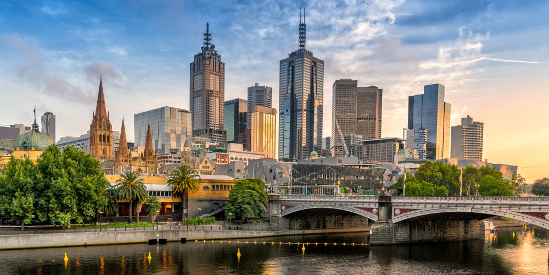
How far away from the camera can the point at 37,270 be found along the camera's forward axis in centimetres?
6919

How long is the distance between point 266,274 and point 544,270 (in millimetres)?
40226

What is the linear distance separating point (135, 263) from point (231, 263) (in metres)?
14.2

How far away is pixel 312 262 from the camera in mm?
79875

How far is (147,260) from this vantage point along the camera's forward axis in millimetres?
78250

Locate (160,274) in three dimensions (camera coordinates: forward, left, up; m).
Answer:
(69.00, 15.34, -18.44)

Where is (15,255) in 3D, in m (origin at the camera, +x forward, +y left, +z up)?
(79.69, 40.25, -18.31)

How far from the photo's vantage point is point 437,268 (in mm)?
76188

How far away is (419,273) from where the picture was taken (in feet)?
237

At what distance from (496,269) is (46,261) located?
66.5 metres

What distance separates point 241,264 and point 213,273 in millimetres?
7554

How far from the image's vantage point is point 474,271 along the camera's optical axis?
73.9 m

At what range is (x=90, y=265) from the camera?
241 ft

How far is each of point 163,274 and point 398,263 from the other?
3571 cm

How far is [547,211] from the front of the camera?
76812mm

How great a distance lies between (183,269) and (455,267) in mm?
40510

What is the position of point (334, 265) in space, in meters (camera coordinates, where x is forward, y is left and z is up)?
(77.25, -9.06, -19.24)

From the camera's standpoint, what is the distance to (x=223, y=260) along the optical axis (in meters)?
79.1
